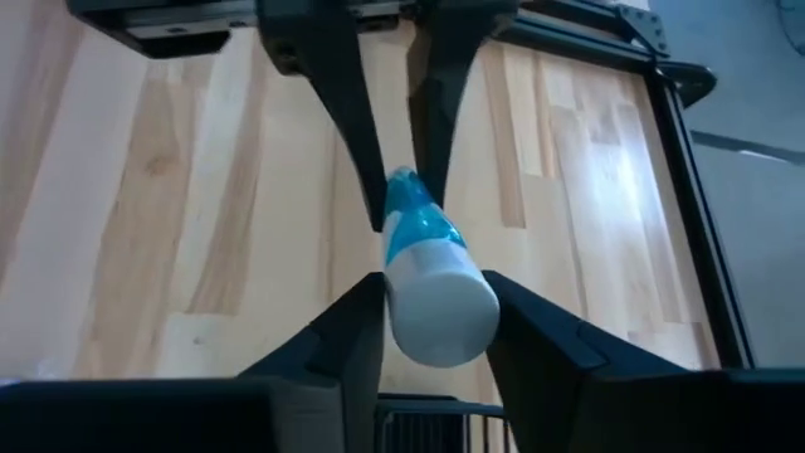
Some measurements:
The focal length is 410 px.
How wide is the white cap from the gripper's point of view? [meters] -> 0.021 m
